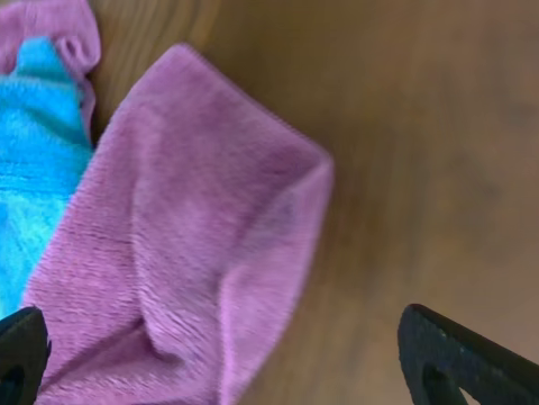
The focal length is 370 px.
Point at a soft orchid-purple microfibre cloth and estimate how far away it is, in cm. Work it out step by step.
Position in the image: (165, 286)
Edge pixels: (69, 203), (290, 314)
Size in the image = √((290 − 69)² + (314 − 203)²) = 247 px
Actual size ≈ 13.1 cm
Depth = focal length × actual size / size in the image = 370 × 13.1 / 247 = 19.6 cm
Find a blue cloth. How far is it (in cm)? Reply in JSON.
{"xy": [2, 153], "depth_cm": 20.6}
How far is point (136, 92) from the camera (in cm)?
21.4
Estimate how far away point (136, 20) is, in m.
0.270
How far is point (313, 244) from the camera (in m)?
0.182
